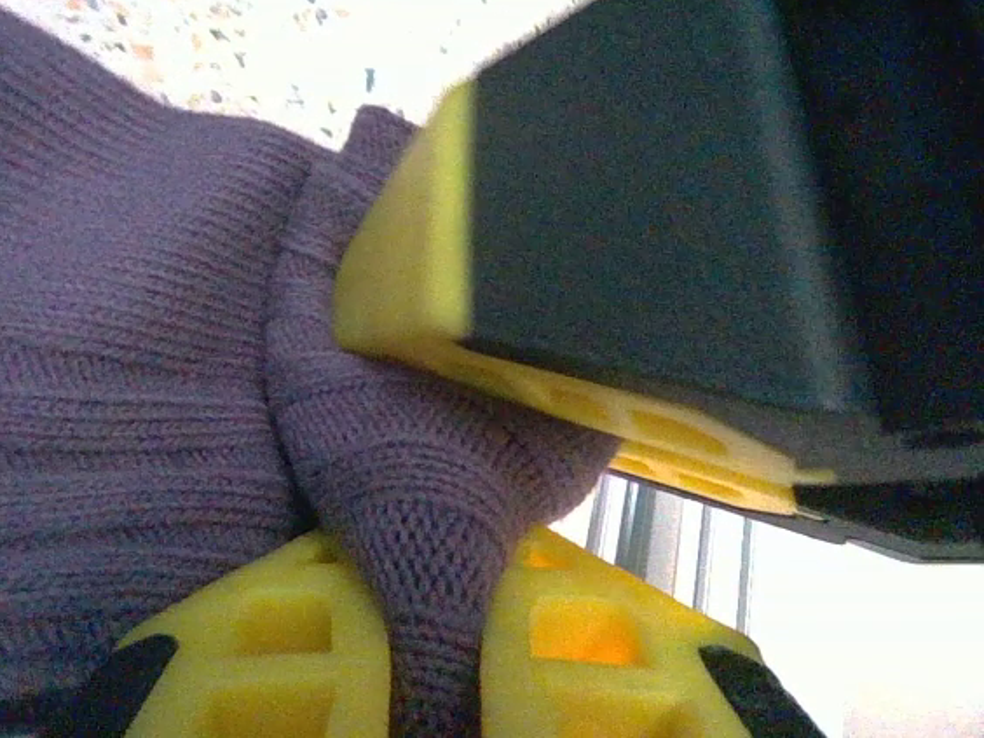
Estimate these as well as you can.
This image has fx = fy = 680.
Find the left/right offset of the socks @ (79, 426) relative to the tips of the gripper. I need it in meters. 0.045 to the left
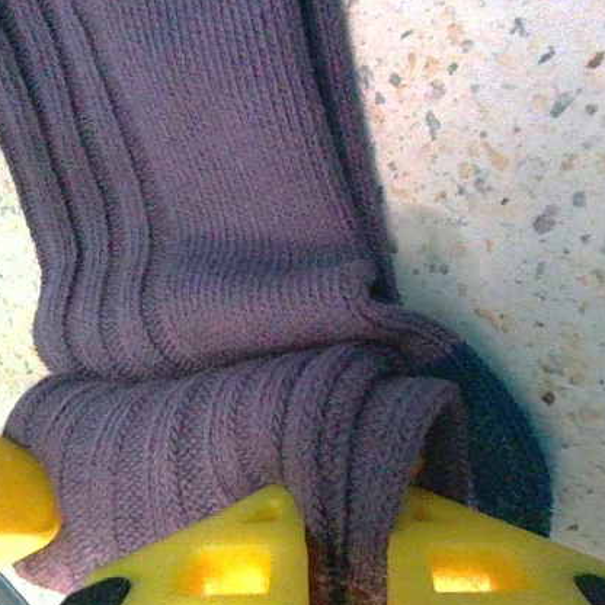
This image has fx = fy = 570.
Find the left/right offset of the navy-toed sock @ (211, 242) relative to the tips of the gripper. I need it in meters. 0.027 to the left
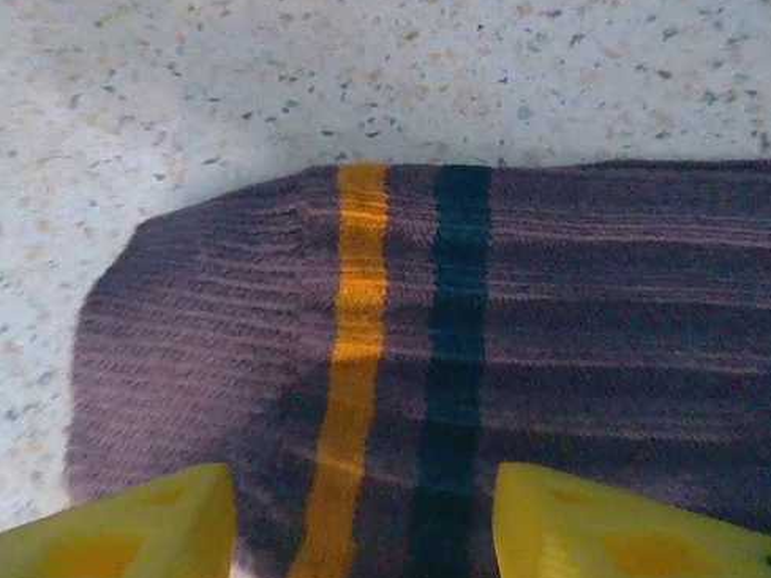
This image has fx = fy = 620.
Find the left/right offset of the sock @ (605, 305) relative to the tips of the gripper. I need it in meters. 0.043 to the right
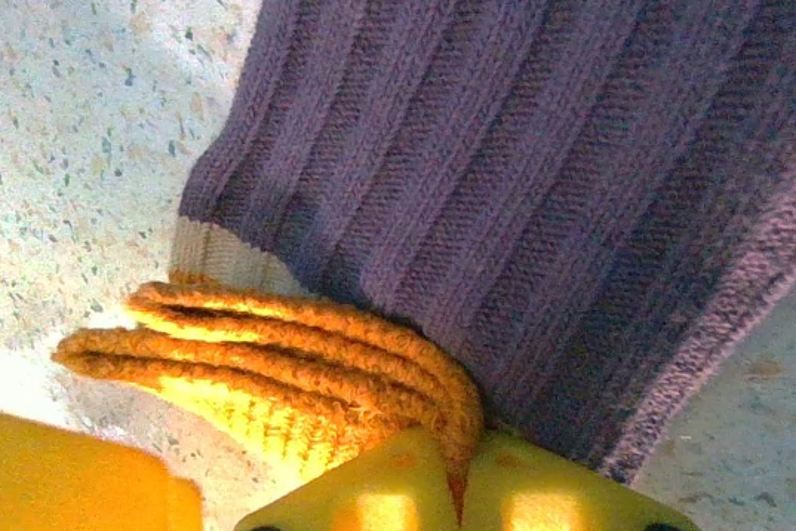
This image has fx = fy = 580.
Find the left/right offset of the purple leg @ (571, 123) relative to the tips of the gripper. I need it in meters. 0.015 to the right
